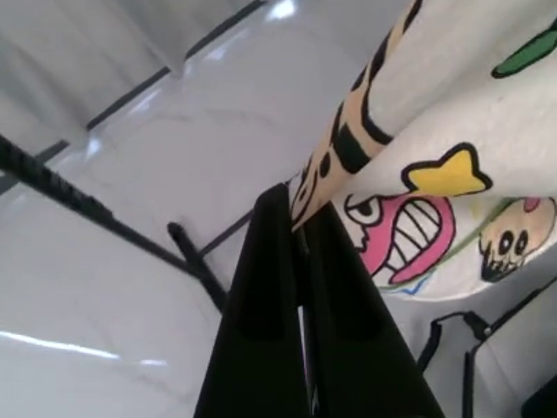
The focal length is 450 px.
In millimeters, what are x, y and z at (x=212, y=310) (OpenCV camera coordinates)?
(-172, 261, 1139)

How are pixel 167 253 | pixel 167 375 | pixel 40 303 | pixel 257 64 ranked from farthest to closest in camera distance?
pixel 257 64, pixel 40 303, pixel 167 375, pixel 167 253

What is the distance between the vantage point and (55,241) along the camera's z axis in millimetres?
1328

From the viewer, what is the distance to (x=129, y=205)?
4.325 feet

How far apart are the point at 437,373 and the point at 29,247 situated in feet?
3.918

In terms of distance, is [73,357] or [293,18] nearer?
[73,357]

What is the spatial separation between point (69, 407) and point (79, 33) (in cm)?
102.8

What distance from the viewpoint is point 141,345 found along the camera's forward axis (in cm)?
114.4

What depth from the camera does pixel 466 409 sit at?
28.76 inches

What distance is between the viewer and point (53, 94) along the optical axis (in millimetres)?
1299

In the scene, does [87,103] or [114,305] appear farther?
[87,103]

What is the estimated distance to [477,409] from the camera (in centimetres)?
72.0

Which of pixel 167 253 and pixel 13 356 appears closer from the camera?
pixel 167 253

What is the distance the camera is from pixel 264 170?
1.254 metres

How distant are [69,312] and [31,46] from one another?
0.752 metres

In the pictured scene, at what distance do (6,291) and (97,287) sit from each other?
32.1 centimetres

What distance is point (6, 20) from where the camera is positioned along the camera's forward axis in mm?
1113

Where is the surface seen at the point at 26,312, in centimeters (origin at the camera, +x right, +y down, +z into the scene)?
(-73.6, 30.2, 125.7)

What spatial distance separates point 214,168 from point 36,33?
0.609 m

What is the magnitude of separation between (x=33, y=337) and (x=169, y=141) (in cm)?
68.9

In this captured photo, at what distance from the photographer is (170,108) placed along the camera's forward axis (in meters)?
1.416

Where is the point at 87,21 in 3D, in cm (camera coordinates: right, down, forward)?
(-54.1, -53.2, 123.4)

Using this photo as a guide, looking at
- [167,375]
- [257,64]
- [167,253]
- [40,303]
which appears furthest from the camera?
[257,64]
